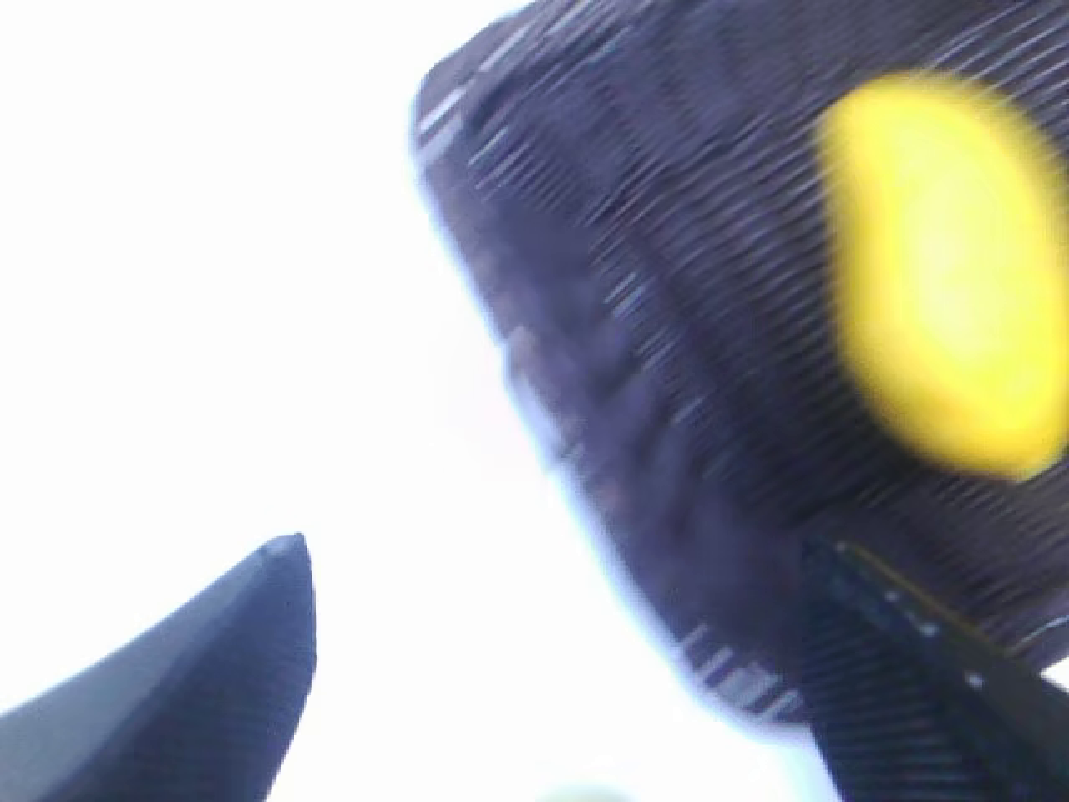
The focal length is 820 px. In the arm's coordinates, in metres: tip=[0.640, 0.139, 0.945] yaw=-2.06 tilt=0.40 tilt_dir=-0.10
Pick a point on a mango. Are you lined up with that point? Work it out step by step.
Mango: pixel (946, 269)
Spot straight below the gripper: (619, 481)
Offset right in the image: about 0.089 m
Offset up in the image: about 0.063 m
Image right, in the arm's axes = (cos(yaw), sin(yaw)) = (cos(-2.06), sin(-2.06)) = (-0.470, -0.883)
Image up, in the arm's axes = (-sin(yaw), cos(yaw)) = (0.883, -0.470)
Move = offset right * image right + offset up * image up = 0.089 * (-0.470, -0.883) + 0.063 * (0.883, -0.470) = (0.014, -0.108) m
Target = tip + move = (0.640, 0.139) + (0.014, -0.108) = (0.654, 0.031) m
Length of the move = sqrt(0.014^2 + (-0.108)^2) = 0.109 m
Lined up (within 0.02 m)? 0.109 >= 0.02, so no
